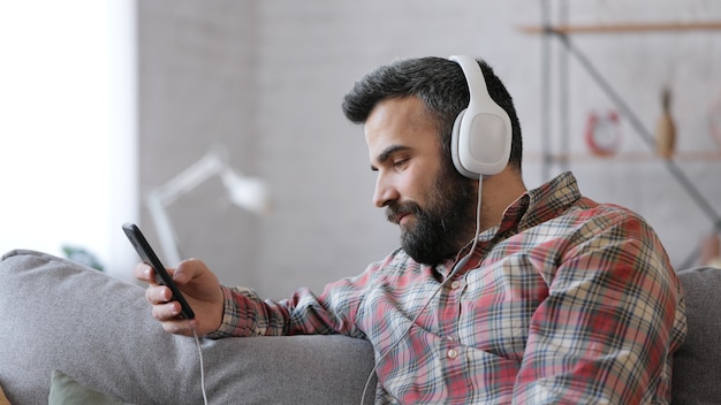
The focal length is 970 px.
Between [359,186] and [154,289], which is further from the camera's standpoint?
[359,186]

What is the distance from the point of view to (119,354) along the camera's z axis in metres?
1.42

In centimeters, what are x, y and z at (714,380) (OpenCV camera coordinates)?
(46, 23, 125)

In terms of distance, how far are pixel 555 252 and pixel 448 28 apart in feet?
9.32

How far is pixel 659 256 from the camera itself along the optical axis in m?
1.23

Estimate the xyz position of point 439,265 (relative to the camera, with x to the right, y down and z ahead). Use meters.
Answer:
(0.12, 0.10, 1.48)

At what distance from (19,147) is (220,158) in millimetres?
1151

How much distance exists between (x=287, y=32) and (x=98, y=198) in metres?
1.33

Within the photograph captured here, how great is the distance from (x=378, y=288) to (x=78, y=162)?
1887 mm

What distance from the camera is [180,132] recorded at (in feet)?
12.1

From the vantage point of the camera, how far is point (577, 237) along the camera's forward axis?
126 centimetres

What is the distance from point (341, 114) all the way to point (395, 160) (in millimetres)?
2662

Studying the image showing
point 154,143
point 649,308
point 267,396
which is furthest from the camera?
point 154,143

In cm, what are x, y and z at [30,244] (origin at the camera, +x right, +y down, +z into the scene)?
(-99, 13, 291)

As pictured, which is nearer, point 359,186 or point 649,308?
point 649,308

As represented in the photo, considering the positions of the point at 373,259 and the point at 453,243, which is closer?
the point at 453,243

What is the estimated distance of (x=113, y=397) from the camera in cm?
139

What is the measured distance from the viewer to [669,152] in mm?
3525

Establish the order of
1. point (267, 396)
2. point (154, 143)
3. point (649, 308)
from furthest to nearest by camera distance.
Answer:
1. point (154, 143)
2. point (267, 396)
3. point (649, 308)

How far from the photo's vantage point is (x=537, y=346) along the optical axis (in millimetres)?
1190

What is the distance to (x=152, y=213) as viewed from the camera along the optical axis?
11.5ft

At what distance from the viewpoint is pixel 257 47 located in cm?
420

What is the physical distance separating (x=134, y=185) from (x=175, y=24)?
655mm
